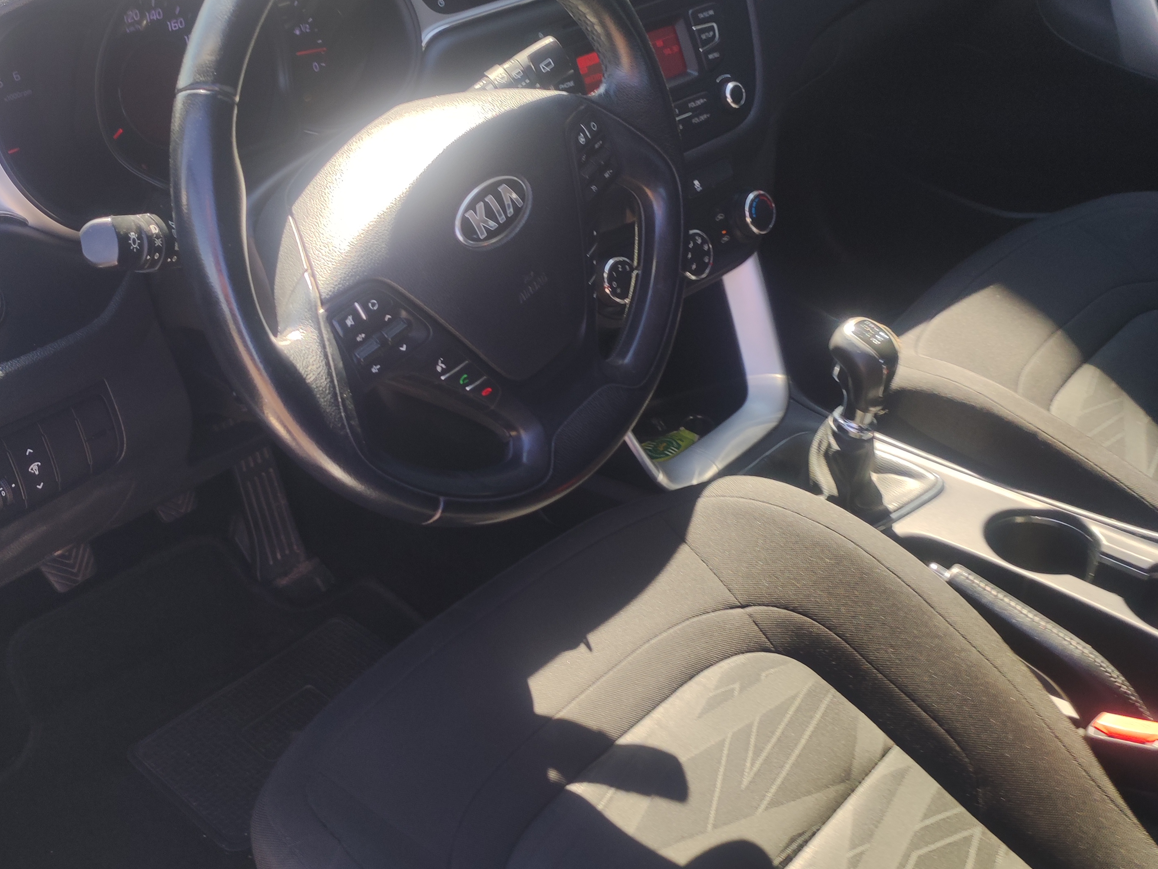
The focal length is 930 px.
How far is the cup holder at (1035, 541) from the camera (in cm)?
81.7
